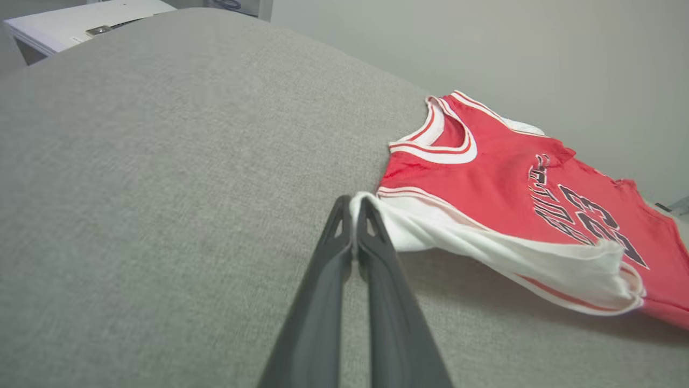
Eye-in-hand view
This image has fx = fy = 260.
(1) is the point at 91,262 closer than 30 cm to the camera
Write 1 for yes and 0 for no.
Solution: 1
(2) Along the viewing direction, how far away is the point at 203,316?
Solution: Approximately 12.6 cm
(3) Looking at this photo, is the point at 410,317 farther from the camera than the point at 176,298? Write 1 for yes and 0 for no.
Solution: 0
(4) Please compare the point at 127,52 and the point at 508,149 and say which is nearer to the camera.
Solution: The point at 127,52
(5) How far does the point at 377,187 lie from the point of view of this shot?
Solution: Approximately 20.9 cm
